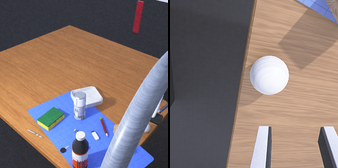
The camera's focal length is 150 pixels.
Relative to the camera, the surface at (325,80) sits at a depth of 7.9 inches.
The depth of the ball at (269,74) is 5.8 inches.
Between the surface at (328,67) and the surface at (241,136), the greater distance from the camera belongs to the surface at (241,136).
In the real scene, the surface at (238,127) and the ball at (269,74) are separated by 5.0 inches, point to point.
